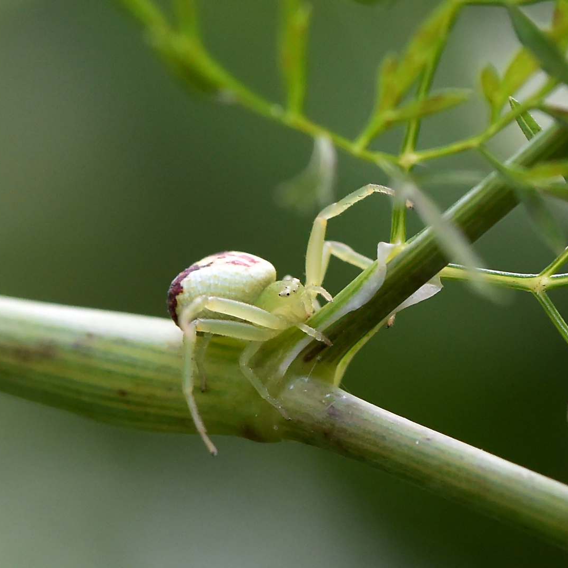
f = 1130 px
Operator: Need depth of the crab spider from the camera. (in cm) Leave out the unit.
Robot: 5.5
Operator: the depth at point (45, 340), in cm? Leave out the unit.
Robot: 4.4
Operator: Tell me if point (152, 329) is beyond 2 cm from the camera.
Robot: Yes
